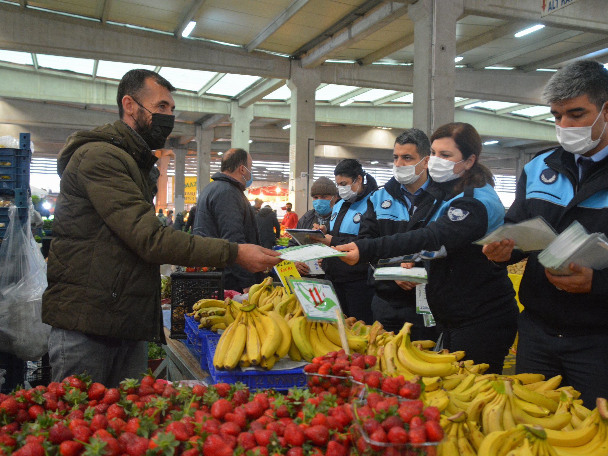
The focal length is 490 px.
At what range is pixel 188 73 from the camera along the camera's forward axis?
13208 mm

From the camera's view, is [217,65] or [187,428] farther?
[217,65]

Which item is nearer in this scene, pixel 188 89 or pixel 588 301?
pixel 588 301

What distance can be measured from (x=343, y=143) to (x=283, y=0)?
39.1 ft

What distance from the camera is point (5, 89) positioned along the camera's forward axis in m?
13.8

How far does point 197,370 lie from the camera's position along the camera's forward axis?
225cm

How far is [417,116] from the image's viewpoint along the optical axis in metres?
7.36

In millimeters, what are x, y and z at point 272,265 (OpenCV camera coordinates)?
(-137, 164, 2102)

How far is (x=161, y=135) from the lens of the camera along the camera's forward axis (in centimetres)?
220

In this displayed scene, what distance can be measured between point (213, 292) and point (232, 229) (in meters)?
0.76

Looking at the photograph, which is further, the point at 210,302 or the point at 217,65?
the point at 217,65

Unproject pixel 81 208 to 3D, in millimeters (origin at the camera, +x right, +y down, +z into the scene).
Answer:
(-884, -79, 1945)

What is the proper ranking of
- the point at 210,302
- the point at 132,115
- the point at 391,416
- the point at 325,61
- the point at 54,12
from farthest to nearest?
the point at 325,61 → the point at 54,12 → the point at 210,302 → the point at 132,115 → the point at 391,416

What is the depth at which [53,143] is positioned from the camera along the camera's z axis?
20593mm

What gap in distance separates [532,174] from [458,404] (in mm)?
1020

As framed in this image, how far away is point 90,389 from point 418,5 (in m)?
7.25

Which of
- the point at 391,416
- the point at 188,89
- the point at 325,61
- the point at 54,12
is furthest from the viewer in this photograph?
the point at 188,89

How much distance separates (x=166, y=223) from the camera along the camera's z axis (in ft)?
49.7

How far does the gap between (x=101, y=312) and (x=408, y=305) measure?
165cm

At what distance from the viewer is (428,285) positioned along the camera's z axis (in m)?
2.31

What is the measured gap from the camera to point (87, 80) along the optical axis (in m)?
14.5

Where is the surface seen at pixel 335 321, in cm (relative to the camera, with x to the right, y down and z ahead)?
(13, 37, 194)

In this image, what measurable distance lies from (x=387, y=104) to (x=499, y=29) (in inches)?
314
